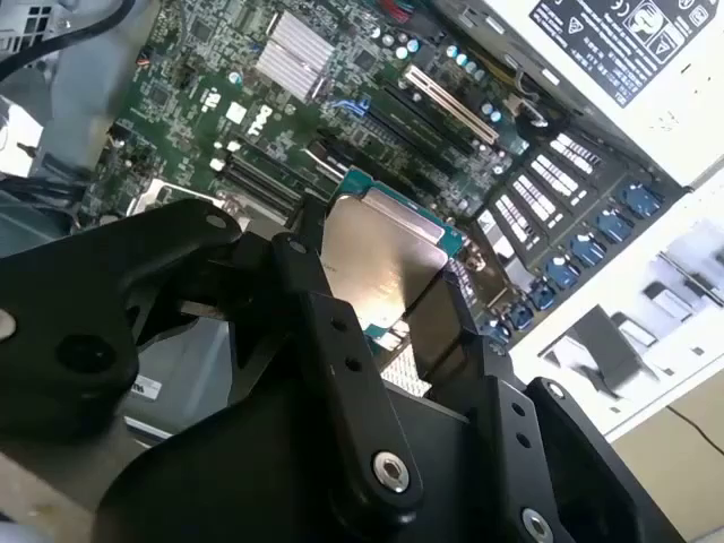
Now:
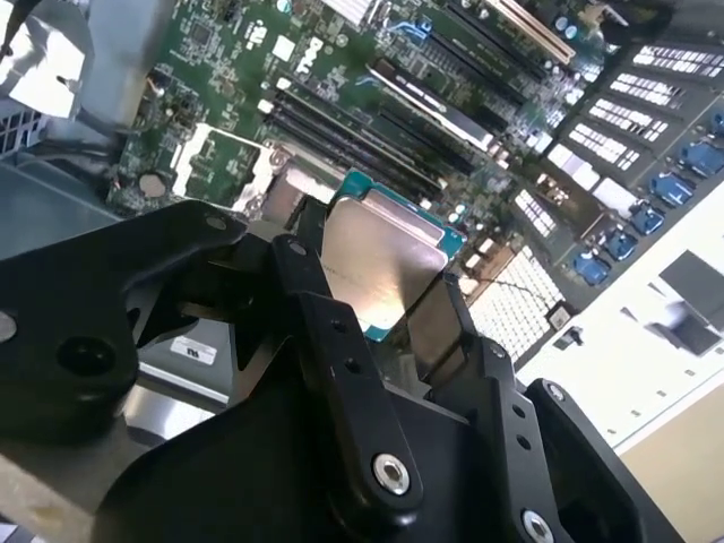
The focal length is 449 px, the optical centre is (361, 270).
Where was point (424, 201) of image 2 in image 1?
hidden
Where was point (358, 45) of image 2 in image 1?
[304, 114]
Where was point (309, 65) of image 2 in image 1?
[259, 128]
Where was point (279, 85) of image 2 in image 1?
[230, 148]
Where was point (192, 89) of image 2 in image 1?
[151, 143]
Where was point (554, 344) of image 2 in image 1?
hidden
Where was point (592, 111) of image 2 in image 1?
[514, 185]
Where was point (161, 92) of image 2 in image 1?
[121, 144]
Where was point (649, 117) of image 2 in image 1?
[552, 203]
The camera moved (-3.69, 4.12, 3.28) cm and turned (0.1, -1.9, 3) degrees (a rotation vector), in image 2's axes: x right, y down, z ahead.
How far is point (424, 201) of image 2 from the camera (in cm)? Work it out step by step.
In image 1: hidden, so can't triangulate
Estimated depth ≈ 35.8 cm
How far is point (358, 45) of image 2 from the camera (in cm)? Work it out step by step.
In image 1: (304, 114)
Lens distortion: small
With the camera's turn undone = (304, 114) rotated by (-0.1, 1.9, -3) degrees = (311, 118)
Shift in y = 118 − 45 = 73 px
Pixels from centre = 118 − 270 = -152 px
Depth = (focal length × move down − pixels from centre × move ahead) / shift = (449 × 4.12 − (-152) × 3.28) / 73 = (1849.88 − (-498.56)) / 73 = 2348.44 / 73 = 32.2 cm
